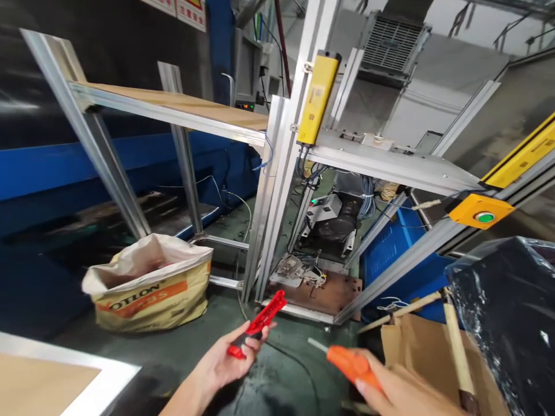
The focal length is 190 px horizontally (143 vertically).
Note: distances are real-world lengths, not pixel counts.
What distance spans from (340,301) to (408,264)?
752 millimetres

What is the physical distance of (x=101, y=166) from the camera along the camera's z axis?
0.716 m

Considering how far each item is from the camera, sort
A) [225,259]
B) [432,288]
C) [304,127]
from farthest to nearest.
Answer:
[225,259] → [432,288] → [304,127]

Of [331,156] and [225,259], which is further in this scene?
[225,259]

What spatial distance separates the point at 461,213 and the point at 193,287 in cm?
118.7

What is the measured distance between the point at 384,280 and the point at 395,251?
47.0 cm

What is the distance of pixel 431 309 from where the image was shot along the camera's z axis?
0.715m

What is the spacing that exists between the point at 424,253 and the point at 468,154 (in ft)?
2.676

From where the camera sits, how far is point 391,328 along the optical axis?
0.677 metres

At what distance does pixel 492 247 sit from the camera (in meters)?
0.429

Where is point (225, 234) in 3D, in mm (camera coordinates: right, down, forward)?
(-417, 304, 1809)

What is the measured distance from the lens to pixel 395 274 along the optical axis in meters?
0.564

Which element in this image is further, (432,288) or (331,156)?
(432,288)

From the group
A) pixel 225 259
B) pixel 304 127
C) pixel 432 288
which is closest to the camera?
pixel 304 127

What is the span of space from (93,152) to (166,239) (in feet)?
1.727

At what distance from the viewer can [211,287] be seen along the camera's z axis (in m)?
1.361

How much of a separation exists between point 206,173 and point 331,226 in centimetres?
102.0

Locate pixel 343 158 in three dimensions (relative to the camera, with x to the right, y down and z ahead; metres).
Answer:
(0.142, -0.142, 0.381)

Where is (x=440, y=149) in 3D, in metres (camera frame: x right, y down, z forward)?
(0.632, -0.305, 0.600)

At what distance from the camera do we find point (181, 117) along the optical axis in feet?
1.652

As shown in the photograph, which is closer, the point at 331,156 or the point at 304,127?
the point at 304,127

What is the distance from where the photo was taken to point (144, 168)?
1.307 m

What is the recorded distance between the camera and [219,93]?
1094mm
